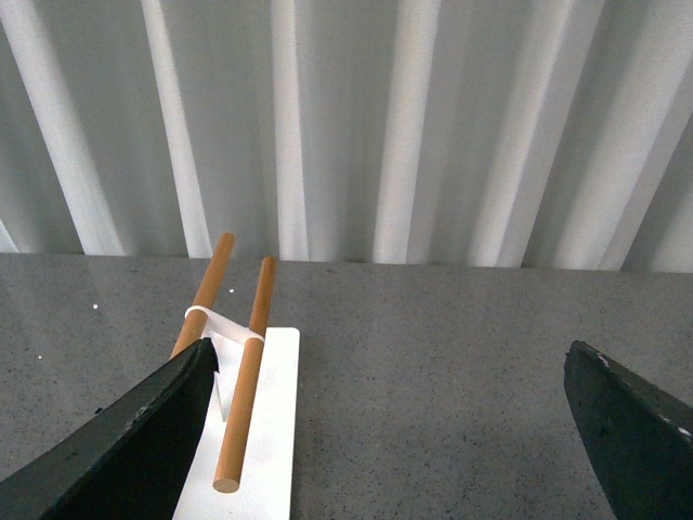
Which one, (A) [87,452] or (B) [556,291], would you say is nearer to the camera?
(A) [87,452]

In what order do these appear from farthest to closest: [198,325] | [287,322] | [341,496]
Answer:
[287,322]
[341,496]
[198,325]

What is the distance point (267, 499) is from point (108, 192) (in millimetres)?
471

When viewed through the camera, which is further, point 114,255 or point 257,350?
point 114,255

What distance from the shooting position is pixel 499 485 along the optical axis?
0.365m

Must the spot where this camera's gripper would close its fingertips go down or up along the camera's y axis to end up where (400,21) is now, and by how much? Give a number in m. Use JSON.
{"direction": "up", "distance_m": 0.301}

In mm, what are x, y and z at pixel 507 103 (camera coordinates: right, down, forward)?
(208, -210, 552)

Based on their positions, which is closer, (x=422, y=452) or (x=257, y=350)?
(x=257, y=350)

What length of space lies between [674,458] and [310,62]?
0.517m

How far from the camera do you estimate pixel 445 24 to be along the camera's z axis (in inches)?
19.06

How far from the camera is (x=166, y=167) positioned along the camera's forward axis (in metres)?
0.609

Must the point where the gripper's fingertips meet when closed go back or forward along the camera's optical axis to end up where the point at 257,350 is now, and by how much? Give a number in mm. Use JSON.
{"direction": "forward", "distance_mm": 225}

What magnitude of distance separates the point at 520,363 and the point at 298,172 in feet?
1.198

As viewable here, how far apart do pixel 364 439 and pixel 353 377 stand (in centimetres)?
7.7

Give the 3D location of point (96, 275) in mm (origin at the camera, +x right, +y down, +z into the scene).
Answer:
(-352, 13, 607)

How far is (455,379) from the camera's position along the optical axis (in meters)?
0.468

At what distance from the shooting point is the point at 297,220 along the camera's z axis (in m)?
0.625

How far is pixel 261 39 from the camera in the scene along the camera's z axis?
1.698 ft

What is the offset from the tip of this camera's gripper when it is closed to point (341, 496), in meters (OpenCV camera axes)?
(-0.012, 0.167, 0.249)

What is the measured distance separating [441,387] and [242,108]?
425 millimetres

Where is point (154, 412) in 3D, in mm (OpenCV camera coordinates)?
(-33, 25, 73)

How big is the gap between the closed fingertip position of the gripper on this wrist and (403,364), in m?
0.396

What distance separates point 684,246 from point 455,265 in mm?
356

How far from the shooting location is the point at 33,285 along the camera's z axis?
22.97 inches

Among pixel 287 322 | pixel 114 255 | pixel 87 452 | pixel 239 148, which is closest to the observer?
pixel 87 452

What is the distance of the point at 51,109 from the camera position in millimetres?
528

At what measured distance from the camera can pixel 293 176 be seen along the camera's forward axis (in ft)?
1.923
